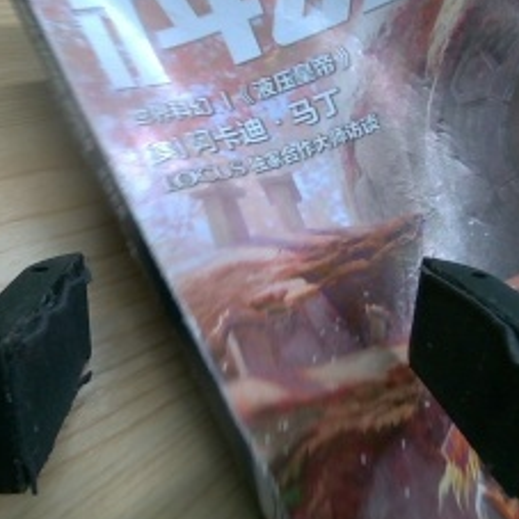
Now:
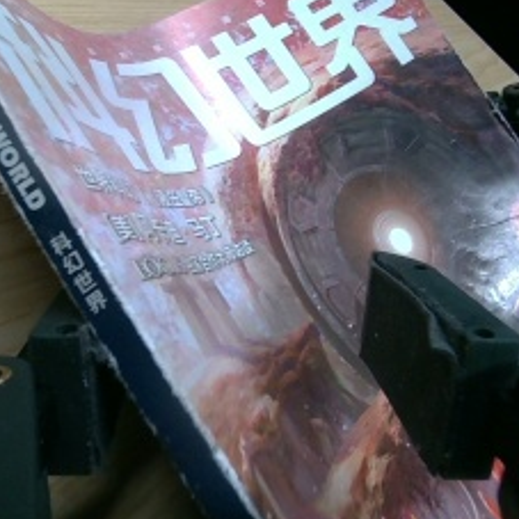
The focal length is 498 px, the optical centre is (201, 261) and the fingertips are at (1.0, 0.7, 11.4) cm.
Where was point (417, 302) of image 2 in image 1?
[487, 314]
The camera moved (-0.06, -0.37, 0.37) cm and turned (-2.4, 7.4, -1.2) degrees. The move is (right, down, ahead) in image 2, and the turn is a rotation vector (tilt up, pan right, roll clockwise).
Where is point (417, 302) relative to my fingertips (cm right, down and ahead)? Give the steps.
Match in image 1: (487, 314)
Lens distortion: small
Corrected for the turn = (487, 314) rotated by (2.4, -7.4, 1.2) degrees = (405, 295)
Disparity in x = 405 - 417 = -12 px
Pixels from centre = 405 - 201 = 204 px
Depth = (focal length × move right - pixels from centre × move ahead) / disparity = (498 × (-0.06) - 204 × 0.37) / (-12) = (-29.88 - 75.48) / (-12) = -105.36 / (-12) = 8.8 cm
Right of the camera = (x - centre x) × depth / focal length = (417 - 201) × 8.8 / 498 = 3.8 cm
Down from the camera = (y - centre y) × depth / focal length = (302 - 261) × 8.8 / 498 = 0.7 cm
From the fingertips = (right, down, depth) - fingertips = (3.8, 0.7, 8.8) - (1.0, 0.7, 11.4) = (2.8, 0.0, -2.6) cm
If I closed now, would that point be between the fingertips? maybe
